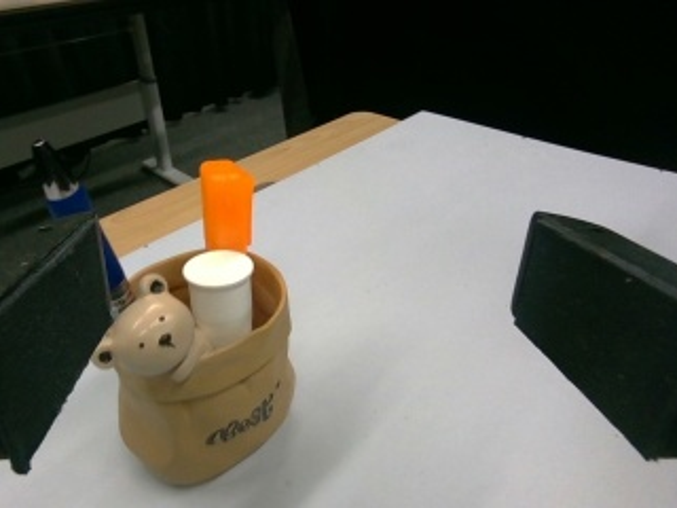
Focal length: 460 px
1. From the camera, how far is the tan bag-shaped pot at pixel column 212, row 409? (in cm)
18.0 centimetres
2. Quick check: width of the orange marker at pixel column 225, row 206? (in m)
0.021 metres
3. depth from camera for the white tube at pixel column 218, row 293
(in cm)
16.7 centimetres
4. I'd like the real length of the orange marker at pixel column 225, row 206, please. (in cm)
3.7 centimetres
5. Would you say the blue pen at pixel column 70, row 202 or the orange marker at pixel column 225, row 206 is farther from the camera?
the orange marker
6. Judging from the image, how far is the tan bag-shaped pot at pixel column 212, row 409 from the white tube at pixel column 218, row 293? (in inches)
1.9 inches
